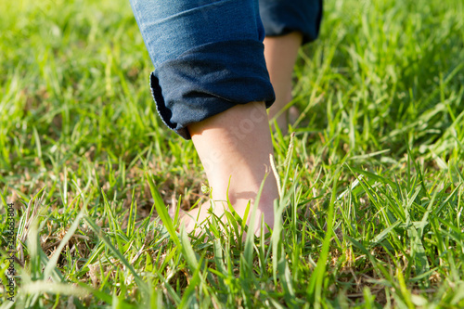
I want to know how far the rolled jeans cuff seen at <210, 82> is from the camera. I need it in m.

0.793 metres

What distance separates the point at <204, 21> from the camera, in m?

0.793 metres

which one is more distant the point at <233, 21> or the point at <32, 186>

the point at <32, 186>

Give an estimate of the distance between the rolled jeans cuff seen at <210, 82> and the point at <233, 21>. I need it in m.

0.082 metres

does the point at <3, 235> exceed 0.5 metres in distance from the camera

yes

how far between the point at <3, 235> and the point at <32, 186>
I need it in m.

0.169 metres

